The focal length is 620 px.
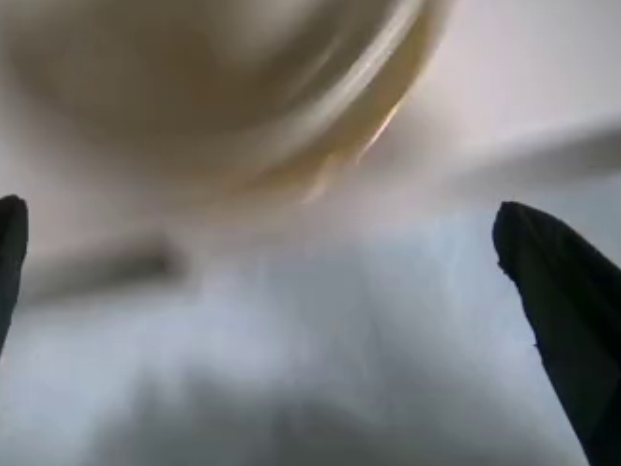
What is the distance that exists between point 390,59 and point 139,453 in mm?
636

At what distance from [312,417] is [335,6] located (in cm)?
51.3

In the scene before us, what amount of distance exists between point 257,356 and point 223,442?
0.114m

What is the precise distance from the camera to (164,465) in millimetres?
721

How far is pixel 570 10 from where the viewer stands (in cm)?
22.3

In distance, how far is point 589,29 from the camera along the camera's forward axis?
222mm

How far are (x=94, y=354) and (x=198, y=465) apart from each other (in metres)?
0.180

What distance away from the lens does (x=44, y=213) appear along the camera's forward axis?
27.6 centimetres

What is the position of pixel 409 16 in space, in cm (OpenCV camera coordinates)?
(3.5, -8.0, 23.6)

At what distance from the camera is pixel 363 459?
665mm

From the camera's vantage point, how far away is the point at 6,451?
2.543ft

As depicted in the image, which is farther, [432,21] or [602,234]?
[602,234]

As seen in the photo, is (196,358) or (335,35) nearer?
(335,35)

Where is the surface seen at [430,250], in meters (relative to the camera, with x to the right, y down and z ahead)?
(0.112, 0.016, 0.619)

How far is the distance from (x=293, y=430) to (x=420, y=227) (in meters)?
0.259

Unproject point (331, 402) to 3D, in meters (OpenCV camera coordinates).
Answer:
(0.020, 0.178, 0.665)

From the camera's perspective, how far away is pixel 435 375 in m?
0.636

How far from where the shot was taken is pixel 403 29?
23.6 centimetres

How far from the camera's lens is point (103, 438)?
73.7cm

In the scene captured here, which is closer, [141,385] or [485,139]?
[485,139]

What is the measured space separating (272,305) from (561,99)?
1.549 ft
